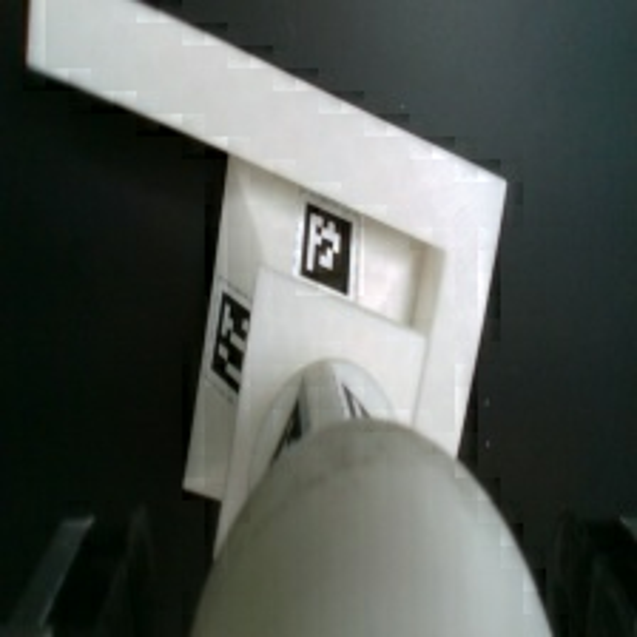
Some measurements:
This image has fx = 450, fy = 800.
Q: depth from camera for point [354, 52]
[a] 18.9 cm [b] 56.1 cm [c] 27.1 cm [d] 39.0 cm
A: [a] 18.9 cm
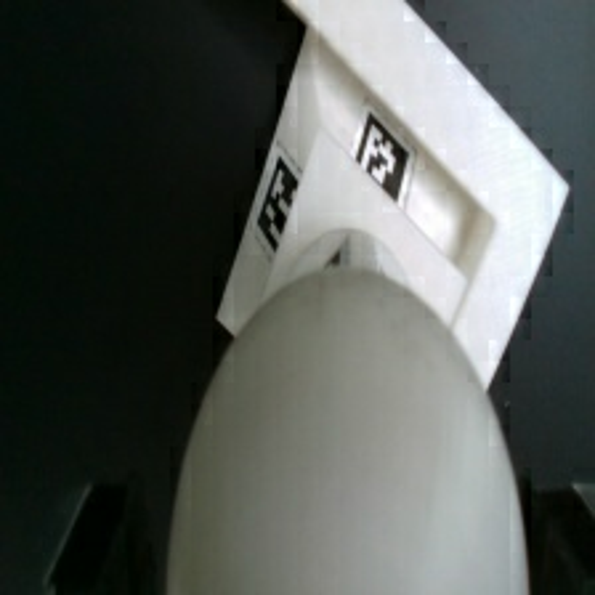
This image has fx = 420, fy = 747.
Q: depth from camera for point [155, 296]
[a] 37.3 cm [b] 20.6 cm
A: [b] 20.6 cm
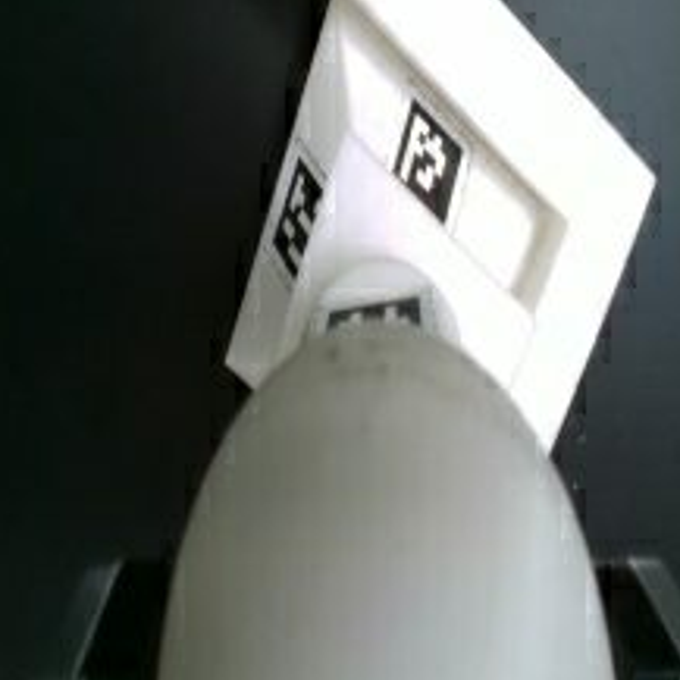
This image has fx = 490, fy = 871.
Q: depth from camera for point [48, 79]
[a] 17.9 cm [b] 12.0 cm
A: [a] 17.9 cm
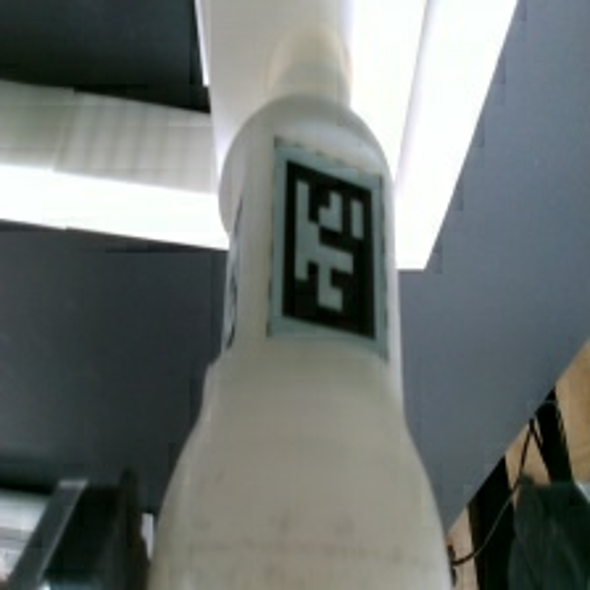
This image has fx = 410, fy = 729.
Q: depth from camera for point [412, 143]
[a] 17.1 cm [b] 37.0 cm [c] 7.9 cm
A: [a] 17.1 cm
